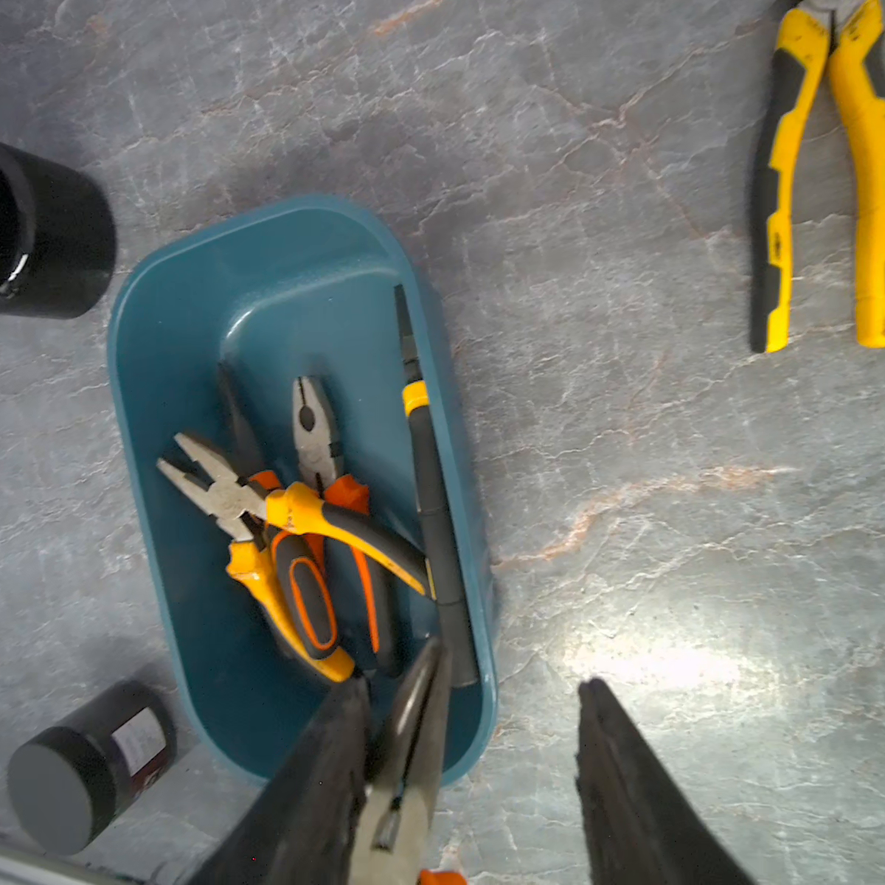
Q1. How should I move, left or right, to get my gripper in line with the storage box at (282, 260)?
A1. Left

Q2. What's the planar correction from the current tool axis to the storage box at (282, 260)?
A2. 3.8 inches to the left, then 1.9 inches up

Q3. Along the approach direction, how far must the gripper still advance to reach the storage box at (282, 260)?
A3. 7.9 inches

